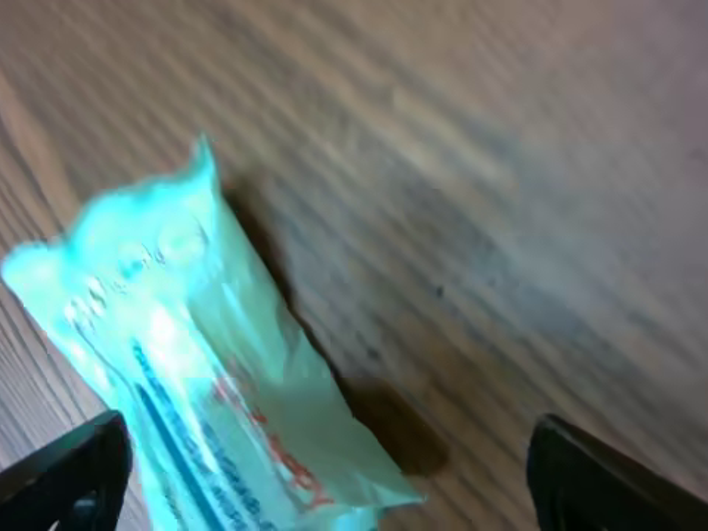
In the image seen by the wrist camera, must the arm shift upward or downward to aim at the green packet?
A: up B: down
A
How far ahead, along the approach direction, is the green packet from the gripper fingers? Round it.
4 centimeters.
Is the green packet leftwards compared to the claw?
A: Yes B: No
A
